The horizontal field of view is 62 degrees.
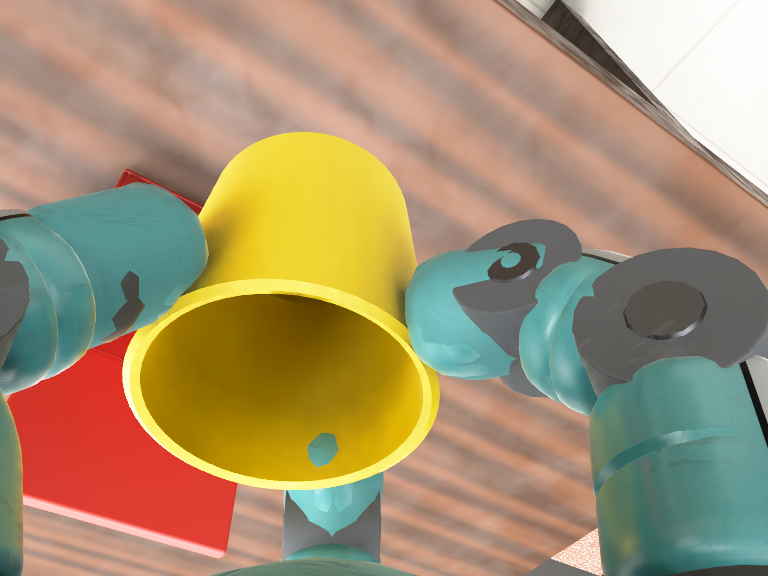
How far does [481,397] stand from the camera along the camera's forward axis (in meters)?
0.49

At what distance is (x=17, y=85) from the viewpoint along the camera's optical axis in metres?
0.32

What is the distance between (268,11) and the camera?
0.31 meters

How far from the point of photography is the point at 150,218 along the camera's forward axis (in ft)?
0.32

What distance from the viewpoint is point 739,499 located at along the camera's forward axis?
59 millimetres

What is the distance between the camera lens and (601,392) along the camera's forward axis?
0.268 ft

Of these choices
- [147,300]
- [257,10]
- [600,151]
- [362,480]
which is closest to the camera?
[147,300]

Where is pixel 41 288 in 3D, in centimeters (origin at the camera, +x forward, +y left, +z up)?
(7.9, 4.2, 0.0)

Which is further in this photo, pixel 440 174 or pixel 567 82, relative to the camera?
pixel 440 174

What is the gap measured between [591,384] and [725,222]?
0.36m

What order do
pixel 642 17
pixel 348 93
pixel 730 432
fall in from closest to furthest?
1. pixel 730 432
2. pixel 348 93
3. pixel 642 17

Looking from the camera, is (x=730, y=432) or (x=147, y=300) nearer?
(x=730, y=432)

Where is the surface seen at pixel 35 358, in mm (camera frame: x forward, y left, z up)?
(80, 43, -9)

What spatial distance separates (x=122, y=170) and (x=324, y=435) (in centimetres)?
26.9

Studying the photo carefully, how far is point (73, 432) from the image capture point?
0.34 meters

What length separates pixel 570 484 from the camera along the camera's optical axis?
0.56m

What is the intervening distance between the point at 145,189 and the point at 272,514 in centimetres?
52.3

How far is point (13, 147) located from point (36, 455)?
16.3 centimetres

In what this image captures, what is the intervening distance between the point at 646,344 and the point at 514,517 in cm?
56.2

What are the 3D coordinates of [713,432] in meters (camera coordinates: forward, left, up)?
(0.064, -0.033, -0.015)

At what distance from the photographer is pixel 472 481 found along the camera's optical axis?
55.4cm

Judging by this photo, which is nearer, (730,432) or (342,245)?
(730,432)

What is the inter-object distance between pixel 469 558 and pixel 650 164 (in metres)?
0.44
